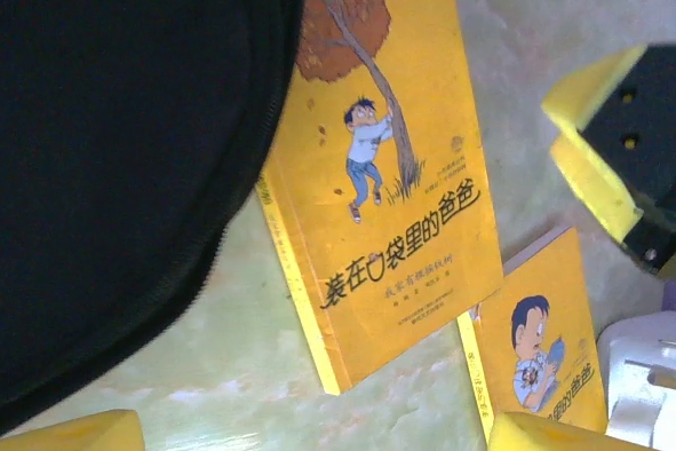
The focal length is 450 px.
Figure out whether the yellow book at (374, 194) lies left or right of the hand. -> right
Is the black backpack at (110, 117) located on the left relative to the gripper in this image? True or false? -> true
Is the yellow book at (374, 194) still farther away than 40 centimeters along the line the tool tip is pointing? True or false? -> false
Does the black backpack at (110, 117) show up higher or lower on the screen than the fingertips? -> higher
